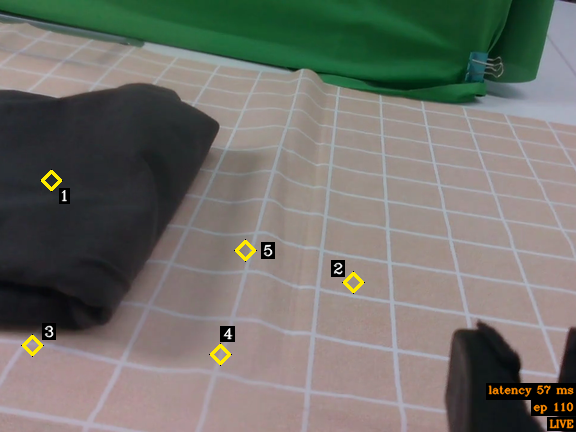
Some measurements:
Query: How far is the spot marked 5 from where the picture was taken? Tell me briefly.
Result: Estimated at 35.6 centimeters.
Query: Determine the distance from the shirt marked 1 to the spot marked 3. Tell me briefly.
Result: Looks like 9.8 centimeters.
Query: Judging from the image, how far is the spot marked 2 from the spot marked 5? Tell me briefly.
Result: My estimate is 7.3 centimeters.
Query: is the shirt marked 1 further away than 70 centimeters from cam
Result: No
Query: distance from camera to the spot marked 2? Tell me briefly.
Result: Approximately 34.1 centimeters.
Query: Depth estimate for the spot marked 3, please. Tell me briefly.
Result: About 28.3 centimeters from the camera.
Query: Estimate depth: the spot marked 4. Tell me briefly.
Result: Roughly 28.6 centimeters.
